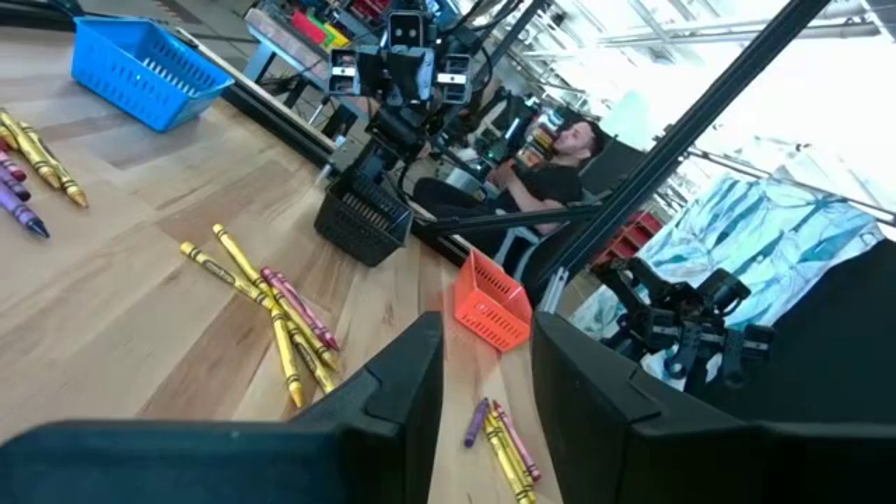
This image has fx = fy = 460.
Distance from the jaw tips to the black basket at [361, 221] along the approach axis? 0.412 m
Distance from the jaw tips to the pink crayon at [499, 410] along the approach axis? 0.301 m
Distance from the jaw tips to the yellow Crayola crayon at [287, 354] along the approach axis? 0.198 m
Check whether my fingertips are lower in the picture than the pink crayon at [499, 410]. Nope
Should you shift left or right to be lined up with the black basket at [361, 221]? Left
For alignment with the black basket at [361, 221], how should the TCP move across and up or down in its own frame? Left 0.116 m, down 0.088 m
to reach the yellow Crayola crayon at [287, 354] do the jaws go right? Nope
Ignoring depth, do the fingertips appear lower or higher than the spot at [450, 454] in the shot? Higher
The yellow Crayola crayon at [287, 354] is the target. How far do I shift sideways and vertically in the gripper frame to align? Left 0.135 m, down 0.132 m
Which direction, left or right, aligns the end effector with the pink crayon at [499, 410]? Right
